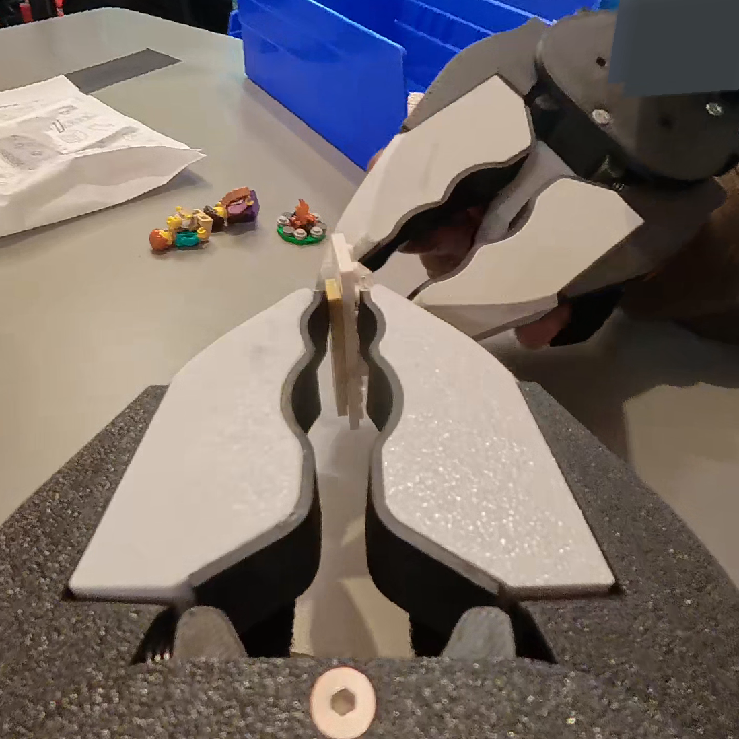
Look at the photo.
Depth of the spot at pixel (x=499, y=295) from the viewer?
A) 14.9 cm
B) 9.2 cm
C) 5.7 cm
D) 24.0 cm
A)
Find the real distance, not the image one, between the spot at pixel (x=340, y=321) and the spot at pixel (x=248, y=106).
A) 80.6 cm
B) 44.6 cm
B)
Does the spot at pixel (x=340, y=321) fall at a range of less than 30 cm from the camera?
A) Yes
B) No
A)
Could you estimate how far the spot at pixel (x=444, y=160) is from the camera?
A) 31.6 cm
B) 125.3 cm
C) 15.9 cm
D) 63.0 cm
C)
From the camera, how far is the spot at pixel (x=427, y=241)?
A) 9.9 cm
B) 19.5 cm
B)
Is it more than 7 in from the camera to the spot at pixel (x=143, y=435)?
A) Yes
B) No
B)
